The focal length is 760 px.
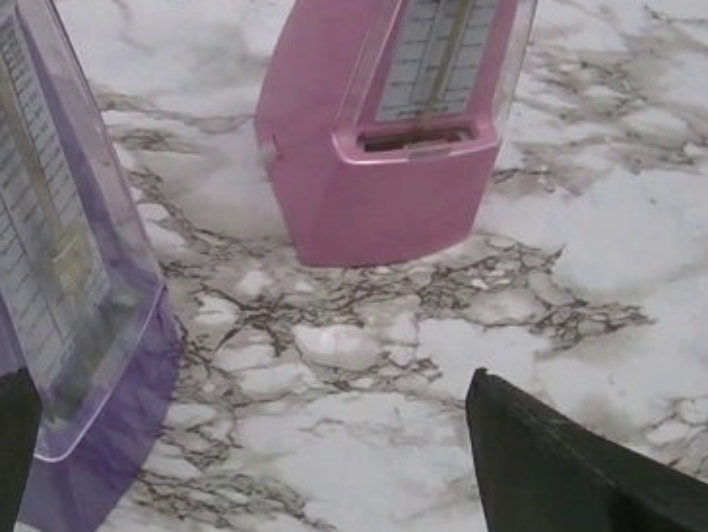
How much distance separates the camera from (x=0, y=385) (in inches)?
5.23

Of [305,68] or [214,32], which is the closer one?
[305,68]

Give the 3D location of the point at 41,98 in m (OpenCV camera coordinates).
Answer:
(-0.073, -0.039, 0.172)

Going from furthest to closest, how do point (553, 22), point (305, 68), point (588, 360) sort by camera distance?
1. point (553, 22)
2. point (588, 360)
3. point (305, 68)

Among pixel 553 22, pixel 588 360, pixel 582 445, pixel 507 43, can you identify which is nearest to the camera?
pixel 582 445

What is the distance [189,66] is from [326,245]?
144 mm

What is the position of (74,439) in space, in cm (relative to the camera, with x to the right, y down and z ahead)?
(-8.7, 5.4, 22.7)

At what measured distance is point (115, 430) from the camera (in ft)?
0.82

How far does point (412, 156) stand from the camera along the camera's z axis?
32.8 cm

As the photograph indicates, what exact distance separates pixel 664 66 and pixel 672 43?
28 millimetres

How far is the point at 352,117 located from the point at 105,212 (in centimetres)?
13.0

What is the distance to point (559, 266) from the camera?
0.40 meters

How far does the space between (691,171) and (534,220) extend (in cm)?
11.9

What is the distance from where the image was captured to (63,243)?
200 millimetres

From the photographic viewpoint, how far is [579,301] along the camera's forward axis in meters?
0.39

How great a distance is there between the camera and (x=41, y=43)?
0.16m

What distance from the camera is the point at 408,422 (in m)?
0.33

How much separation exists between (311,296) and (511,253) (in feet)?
0.36

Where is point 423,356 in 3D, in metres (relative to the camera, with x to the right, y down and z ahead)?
(0.031, 0.042, 0.353)

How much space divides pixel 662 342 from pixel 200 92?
272mm

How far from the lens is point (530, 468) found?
0.12m

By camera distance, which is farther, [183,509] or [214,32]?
[214,32]

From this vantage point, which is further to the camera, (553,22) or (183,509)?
(553,22)
